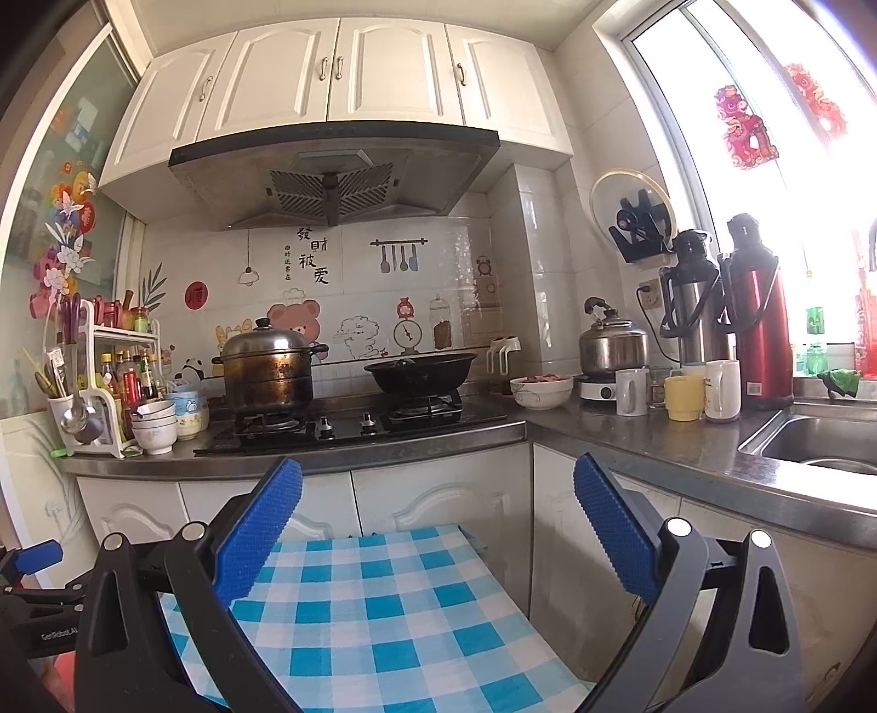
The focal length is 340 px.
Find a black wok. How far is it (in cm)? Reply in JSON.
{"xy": [433, 374], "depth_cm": 85.7}
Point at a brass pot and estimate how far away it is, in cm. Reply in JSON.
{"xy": [266, 362], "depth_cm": 74.8}
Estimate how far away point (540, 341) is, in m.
1.07
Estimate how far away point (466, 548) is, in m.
0.59
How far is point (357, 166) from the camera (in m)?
0.80
